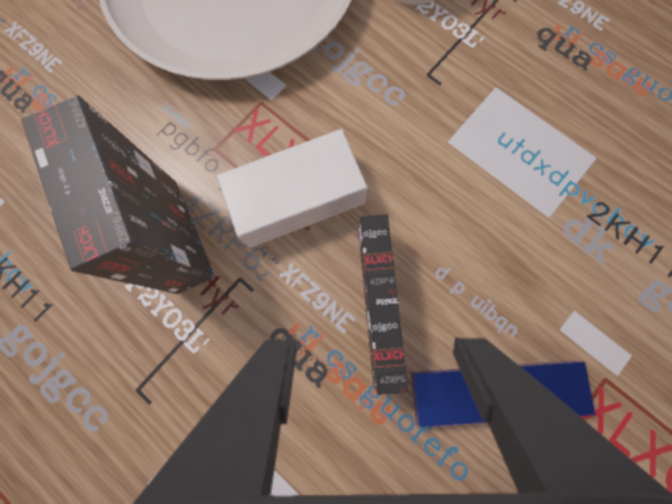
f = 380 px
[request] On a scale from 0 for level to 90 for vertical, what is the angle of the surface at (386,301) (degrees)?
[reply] about 0 deg
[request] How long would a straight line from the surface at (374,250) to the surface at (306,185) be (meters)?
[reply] about 0.062 metres
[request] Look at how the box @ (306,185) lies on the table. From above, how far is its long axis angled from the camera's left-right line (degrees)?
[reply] about 21 deg
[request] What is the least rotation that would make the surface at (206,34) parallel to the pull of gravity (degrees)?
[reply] about 90 deg
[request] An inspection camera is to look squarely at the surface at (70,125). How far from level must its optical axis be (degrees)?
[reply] about 90 deg
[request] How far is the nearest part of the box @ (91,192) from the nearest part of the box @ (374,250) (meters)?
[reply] about 0.104 metres
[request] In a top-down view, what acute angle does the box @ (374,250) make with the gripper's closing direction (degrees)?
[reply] about 86 deg
